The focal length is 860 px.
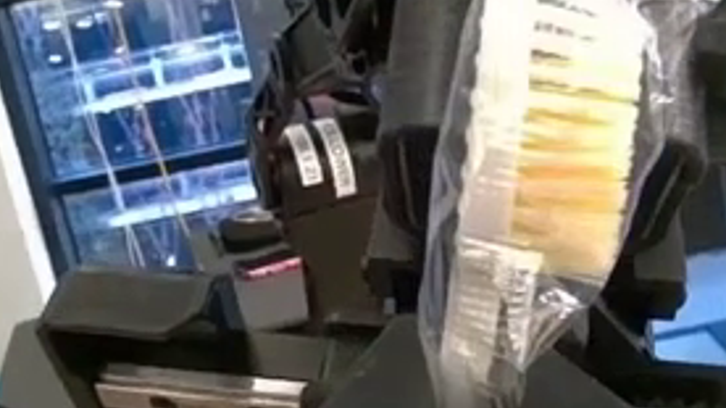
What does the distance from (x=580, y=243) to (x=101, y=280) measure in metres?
0.106

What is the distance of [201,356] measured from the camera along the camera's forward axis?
0.569 feet

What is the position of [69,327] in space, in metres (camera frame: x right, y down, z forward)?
(-0.054, 0.023, 0.159)

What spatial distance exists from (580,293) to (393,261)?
8.0 centimetres

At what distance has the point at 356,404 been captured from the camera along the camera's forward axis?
3.03 inches

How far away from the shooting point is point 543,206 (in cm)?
9.0

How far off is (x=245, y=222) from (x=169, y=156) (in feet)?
8.193

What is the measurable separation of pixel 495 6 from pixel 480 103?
0.037ft

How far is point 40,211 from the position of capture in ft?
12.425

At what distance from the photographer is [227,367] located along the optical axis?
175 millimetres

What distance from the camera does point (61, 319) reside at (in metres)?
0.159

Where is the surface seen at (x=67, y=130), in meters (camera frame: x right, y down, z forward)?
(-1.298, -0.325, 3.748)

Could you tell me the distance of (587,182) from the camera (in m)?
0.090

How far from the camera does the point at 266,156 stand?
0.492 meters

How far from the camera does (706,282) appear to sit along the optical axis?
3.355m

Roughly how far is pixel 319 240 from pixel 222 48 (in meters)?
3.238

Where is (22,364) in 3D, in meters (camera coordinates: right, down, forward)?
(-0.494, 0.233, 1.239)
